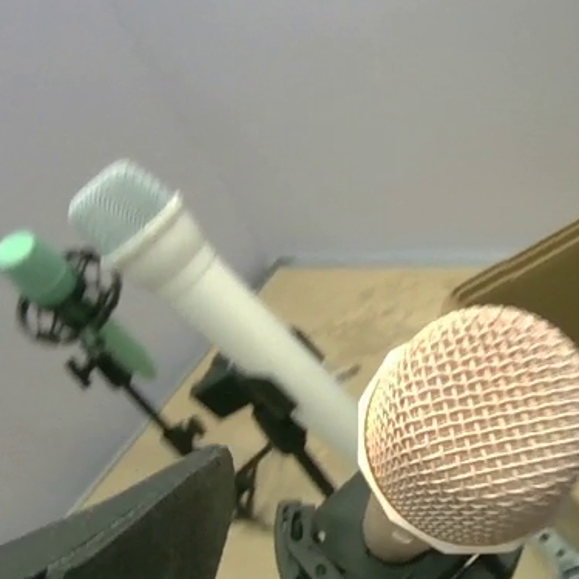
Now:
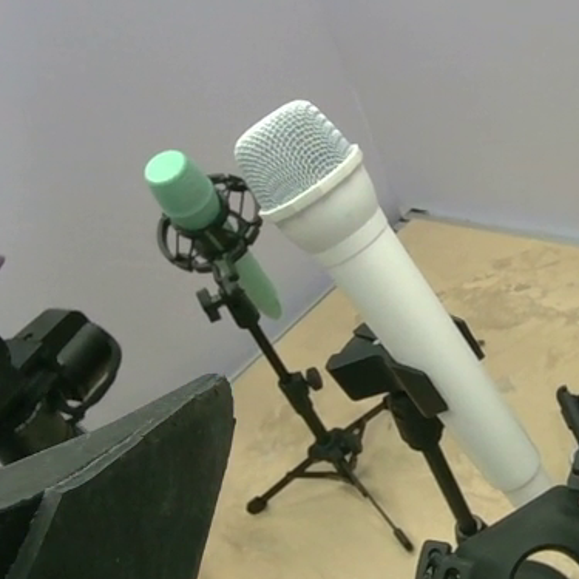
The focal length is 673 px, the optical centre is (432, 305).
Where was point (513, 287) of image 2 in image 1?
[379, 314]
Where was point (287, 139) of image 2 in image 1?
[113, 196]
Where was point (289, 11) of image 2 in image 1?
[123, 89]
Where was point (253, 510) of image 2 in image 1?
hidden
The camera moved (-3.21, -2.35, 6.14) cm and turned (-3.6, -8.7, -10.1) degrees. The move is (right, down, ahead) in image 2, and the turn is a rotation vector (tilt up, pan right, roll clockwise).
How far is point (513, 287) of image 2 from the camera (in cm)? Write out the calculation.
Same point in image 1: (379, 314)
Lens distortion: small
Corrected for the turn = (379, 314) rotated by (3.6, 8.7, 10.1) degrees = (484, 271)
Disparity in x = 484 - 513 = -29 px
Pixels from centre = 484 - 432 = 52 px
Depth = (focal length · move right - pixels from centre · move ahead) / disparity = (673 · (-3.21) - 52 · 6.14) / (-29) = (-2160.33 - 319.28) / (-29) = -2479.61 / (-29) = 85.5 cm
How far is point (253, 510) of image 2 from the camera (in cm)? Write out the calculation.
Same point in image 1: hidden, so can't triangulate
Depth ≈ 70.1 cm
